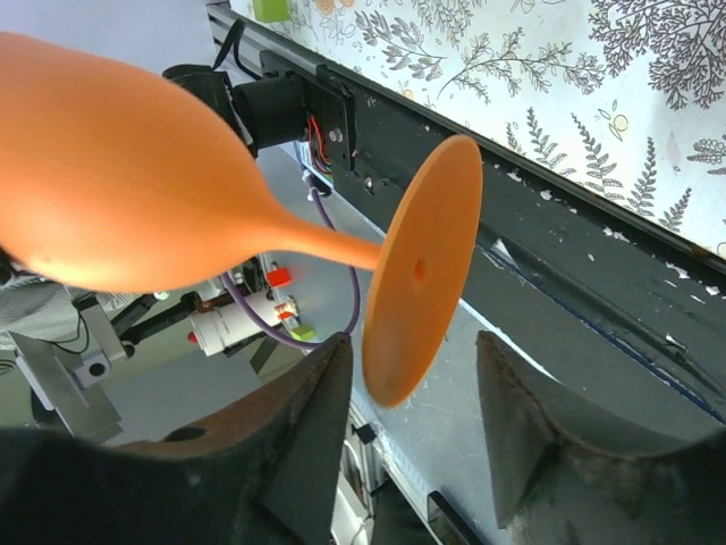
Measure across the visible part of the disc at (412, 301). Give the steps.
Actual size ≈ 7.7 cm
Opposite edges: (382, 406), (461, 136)
Apparent size = √((461 − 382)² + (406 − 136)²) = 281 px
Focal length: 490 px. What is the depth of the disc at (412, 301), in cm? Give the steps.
Distance from the camera = focal length × actual size ÷ apparent size = 490 × 7.7 ÷ 281 = 13.4 cm
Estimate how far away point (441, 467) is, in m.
0.563
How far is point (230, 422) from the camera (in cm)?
8.0
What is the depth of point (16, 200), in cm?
13.9
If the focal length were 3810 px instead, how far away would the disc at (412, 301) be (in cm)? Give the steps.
Distance from the camera = focal length × actual size ÷ apparent size = 3810 × 7.7 ÷ 281 = 104.4 cm
